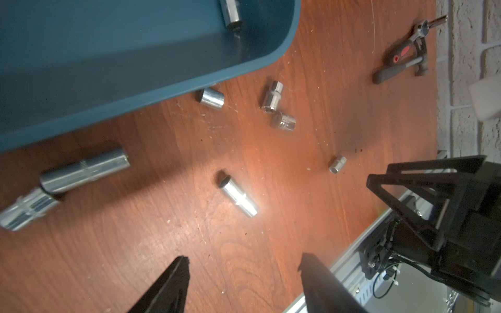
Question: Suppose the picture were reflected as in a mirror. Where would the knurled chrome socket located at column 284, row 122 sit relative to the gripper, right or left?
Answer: Left

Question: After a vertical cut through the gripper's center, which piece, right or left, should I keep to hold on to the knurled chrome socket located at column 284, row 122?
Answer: Right

